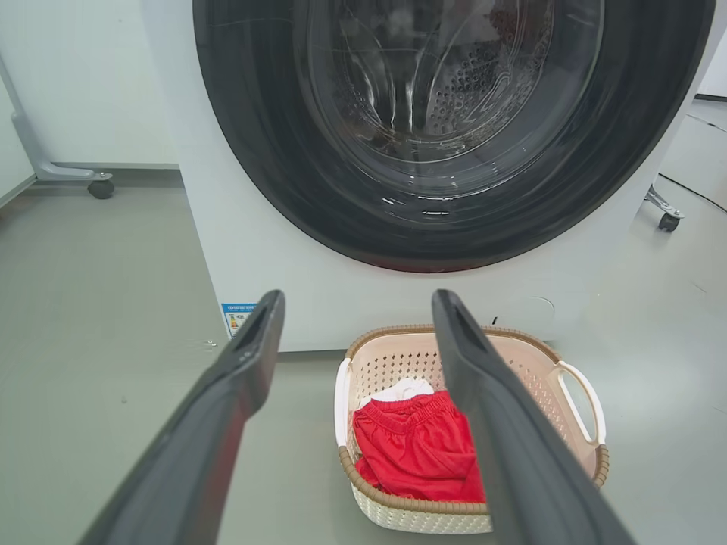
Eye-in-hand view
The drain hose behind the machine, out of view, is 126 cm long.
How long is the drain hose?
The drain hose is 126 cm long.
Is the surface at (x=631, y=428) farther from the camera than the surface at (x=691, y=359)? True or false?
False
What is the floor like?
The floor is smooth, shiny and greenish grey.
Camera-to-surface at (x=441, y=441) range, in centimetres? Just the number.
46.5
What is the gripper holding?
The gripper is open and isn't holding anything.
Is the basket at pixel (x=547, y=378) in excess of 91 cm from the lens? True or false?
False
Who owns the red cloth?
I can't tell from the photo who owns the red cloth.
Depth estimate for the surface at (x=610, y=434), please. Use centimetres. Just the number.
57.6
